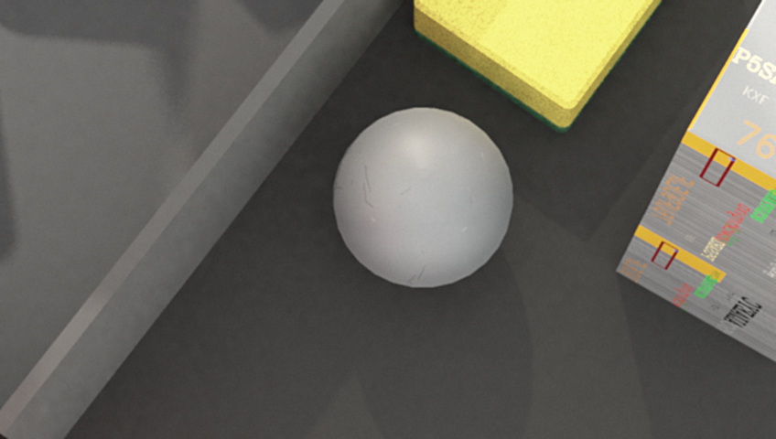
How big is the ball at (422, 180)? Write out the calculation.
Real size ≈ 6.5 cm
Endpoints: (422, 108), (422, 286)
Size in pixels = 286 − 108 = 178 px
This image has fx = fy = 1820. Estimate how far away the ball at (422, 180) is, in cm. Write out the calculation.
Distance from the camera = focal length × real size / size in pixels = 1820 × 6.5 / 178 = 66.5 cm
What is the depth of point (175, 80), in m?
0.72
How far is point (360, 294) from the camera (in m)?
0.70
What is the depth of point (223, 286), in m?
0.70
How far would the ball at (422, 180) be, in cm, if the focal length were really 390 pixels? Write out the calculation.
Distance from the camera = focal length × real size / size in pixels = 390 × 6.5 / 178 = 14.2 cm
